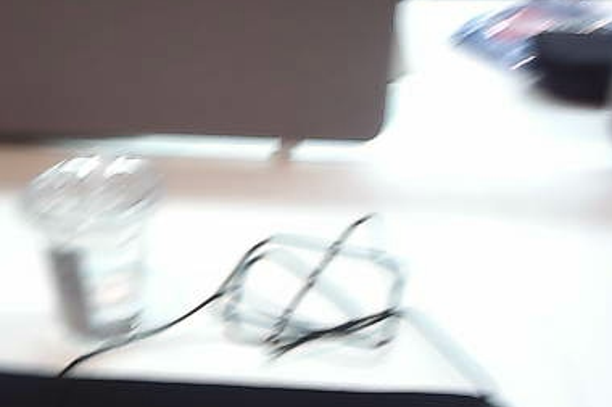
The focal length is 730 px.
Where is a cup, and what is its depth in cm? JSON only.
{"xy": [90, 205], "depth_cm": 46.7}
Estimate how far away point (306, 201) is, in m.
0.684
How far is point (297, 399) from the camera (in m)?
0.446
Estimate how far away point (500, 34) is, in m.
1.066
